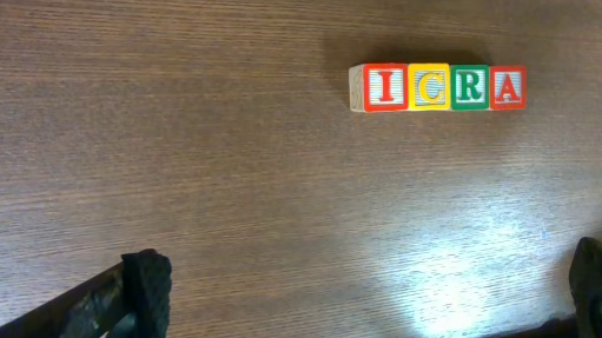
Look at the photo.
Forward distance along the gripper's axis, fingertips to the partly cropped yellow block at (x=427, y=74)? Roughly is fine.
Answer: Roughly 17 cm
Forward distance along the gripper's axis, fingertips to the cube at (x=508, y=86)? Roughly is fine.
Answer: Roughly 18 cm
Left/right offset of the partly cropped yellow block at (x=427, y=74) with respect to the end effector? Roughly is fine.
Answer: Right by 4 cm
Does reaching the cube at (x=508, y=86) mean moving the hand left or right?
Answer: Right
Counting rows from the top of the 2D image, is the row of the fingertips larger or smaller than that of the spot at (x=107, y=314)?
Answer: Smaller
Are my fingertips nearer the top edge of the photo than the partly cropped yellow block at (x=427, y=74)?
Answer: No
